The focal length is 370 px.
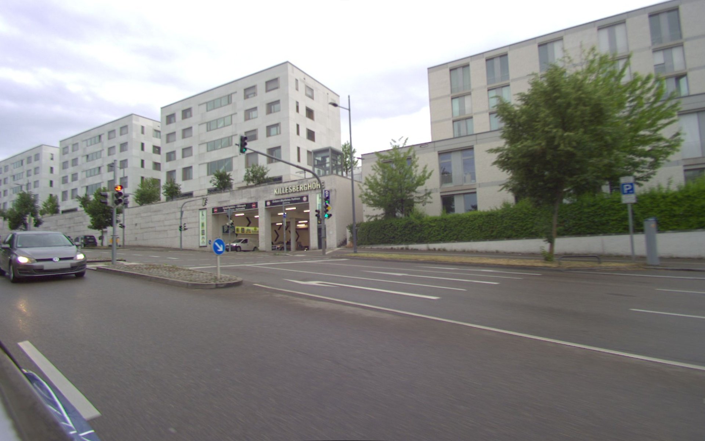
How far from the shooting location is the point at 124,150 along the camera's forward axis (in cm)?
6455

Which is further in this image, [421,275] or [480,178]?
[480,178]

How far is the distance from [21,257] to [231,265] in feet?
22.0

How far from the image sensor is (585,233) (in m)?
18.4

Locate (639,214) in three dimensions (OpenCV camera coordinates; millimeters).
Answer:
(13415, -237, 16780)

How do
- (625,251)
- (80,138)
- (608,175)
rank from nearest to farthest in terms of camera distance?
(608,175) → (625,251) → (80,138)

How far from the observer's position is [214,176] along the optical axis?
51.6 metres

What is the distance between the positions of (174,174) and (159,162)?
39.3ft

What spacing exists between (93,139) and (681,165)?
84483 mm

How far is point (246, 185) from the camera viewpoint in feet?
142

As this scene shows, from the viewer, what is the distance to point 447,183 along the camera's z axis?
30.5m

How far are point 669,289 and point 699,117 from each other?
2217 cm

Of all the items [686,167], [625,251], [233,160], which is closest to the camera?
[625,251]

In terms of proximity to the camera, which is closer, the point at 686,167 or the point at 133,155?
the point at 686,167

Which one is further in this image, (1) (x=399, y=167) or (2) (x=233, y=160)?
(2) (x=233, y=160)

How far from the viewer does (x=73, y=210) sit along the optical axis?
62.3 m

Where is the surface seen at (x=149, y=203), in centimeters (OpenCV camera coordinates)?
(-2826, -220, 5247)

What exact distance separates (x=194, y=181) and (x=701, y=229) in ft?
177

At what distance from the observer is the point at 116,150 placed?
64.5 meters

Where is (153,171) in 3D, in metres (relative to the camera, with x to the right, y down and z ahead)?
(-34.42, -8.17, 65.10)

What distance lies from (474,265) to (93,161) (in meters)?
75.9

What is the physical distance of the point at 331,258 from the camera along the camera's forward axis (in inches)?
838

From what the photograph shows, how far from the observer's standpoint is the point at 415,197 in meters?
31.6
